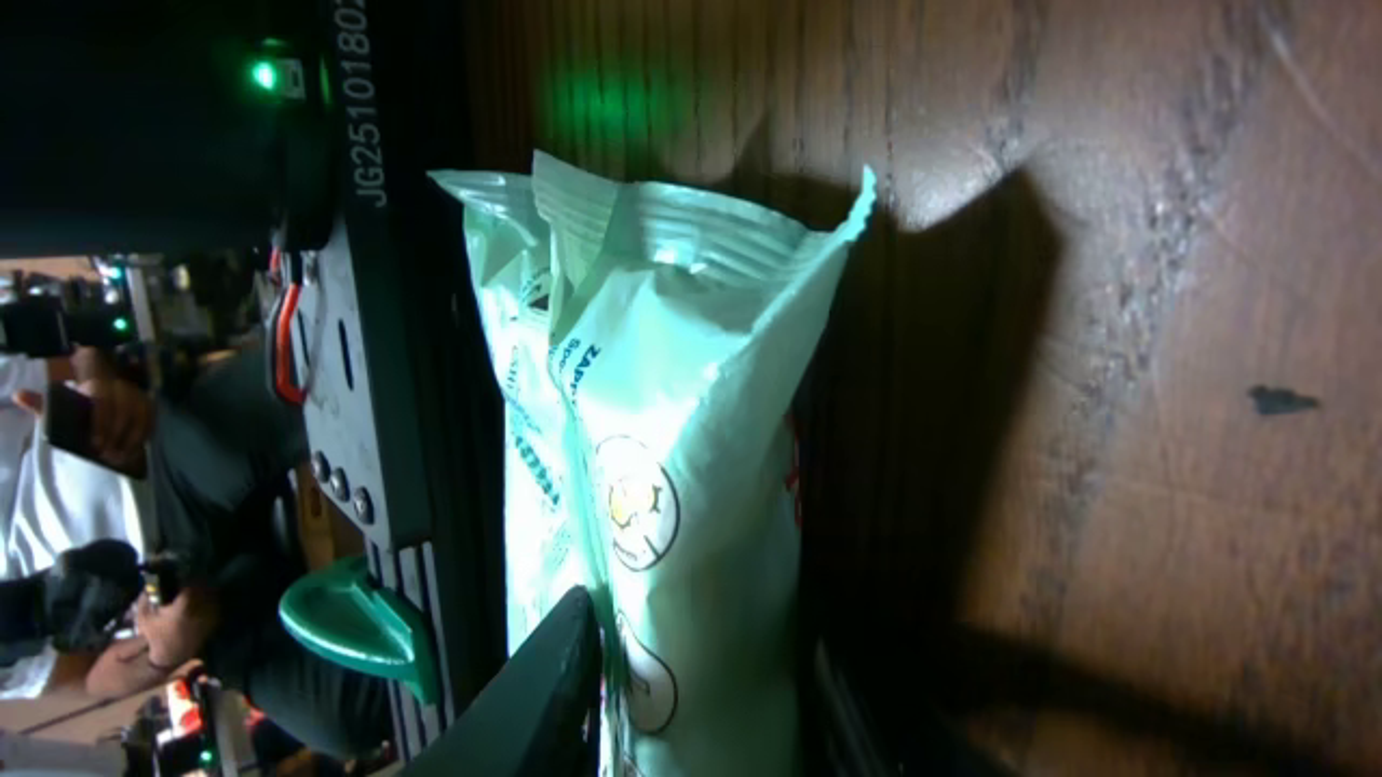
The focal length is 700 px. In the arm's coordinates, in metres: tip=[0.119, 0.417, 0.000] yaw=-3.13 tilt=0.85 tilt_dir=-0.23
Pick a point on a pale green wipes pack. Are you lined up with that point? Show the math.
Pale green wipes pack: at (655, 288)
Going straight down, the gripper lands at: (683, 642)
Error right in the picture ~ 0.004 m
Error up in the picture ~ 0.048 m
Picture right, in the arm's axes = (cos(yaw), sin(yaw)) = (cos(-3.13), sin(-3.13)) = (-1.000, -0.012)
Picture up, in the arm's axes = (-sin(yaw), cos(yaw)) = (0.012, -1.000)
Move = error right * picture right + error up * picture up = 0.004 * (-1.000, -0.012) + 0.048 * (0.012, -1.000) = (-0.003, -0.048) m
New position = tip + move = (0.119, 0.417) + (-0.003, -0.048) = (0.116, 0.369) m
Distance to move = sqrt((-0.003)**2 + (-0.048)**2) = 0.048 m
Lined up (within 0.02 m)? 0.048 >= 0.02, so no
